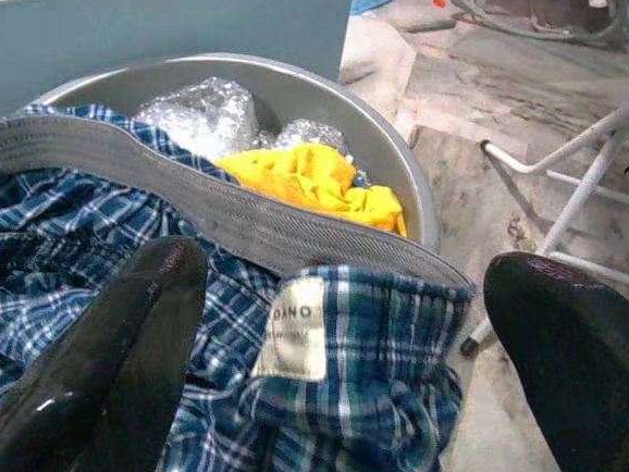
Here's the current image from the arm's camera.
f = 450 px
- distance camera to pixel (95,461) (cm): 5.8
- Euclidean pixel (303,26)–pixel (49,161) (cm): 28.9
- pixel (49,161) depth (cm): 23.0
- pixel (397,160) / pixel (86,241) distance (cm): 22.7
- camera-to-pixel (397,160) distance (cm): 34.6
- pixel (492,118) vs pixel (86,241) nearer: pixel (86,241)
